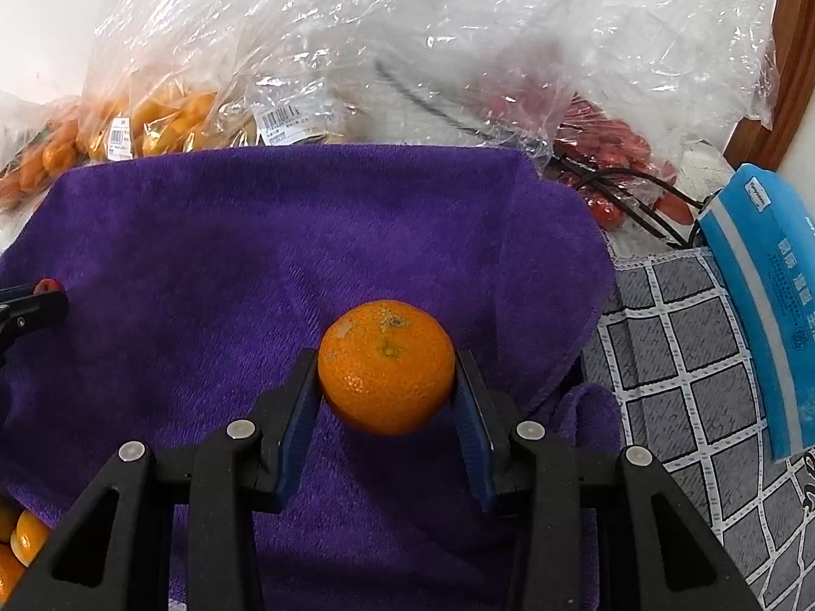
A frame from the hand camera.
Measure how far the towel seen at [198, 269] and the orange seen at [386, 359] are from each other. In metres, please. -> 0.132
In this picture, how far from the camera is the orange seen at [386, 359] (metres)? -> 0.094
Quick check: the orange seen at [386, 359] wider than 0.065 m? Write 1 for yes and 0 for no. -> 0
